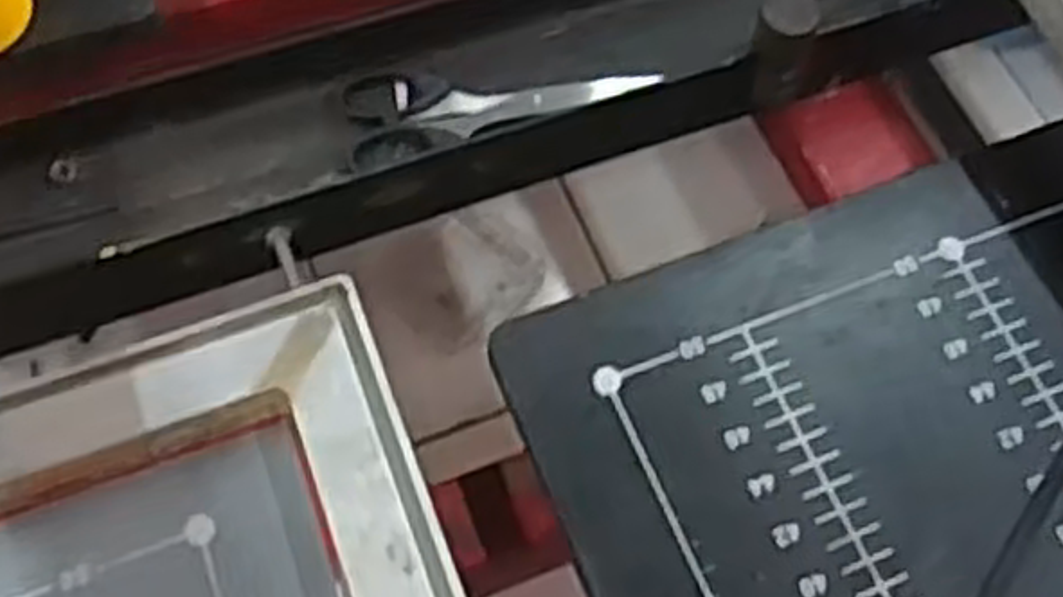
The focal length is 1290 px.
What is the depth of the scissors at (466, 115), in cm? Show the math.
Edges: (341, 109), (665, 77)
Actual size parallel to the image plane: about 14.2 cm
Apparent size = sqrt((665 - 341)^2 + (109 - 77)^2) = 326 px
Depth = focal length * actual size / apparent size = 1290 * 14.2 / 326 = 56.2 cm
